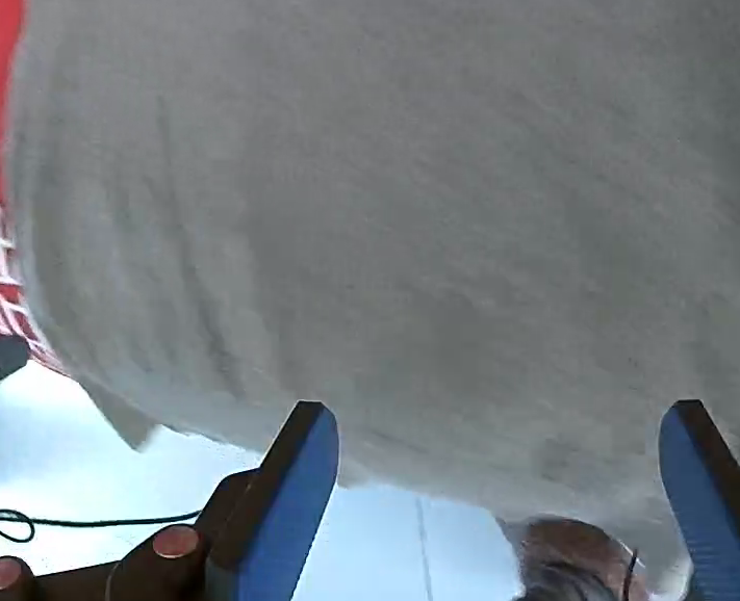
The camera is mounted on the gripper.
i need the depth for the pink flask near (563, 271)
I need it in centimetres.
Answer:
I can't tell, because I don't see any pink flask.
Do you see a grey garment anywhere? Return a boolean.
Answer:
true
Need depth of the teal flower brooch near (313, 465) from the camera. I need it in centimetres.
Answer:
This image doesn't seem to have a teal flower brooch in it.
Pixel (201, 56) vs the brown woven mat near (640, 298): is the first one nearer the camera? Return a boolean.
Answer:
I don't see the brown woven mat anywhere in the frame.
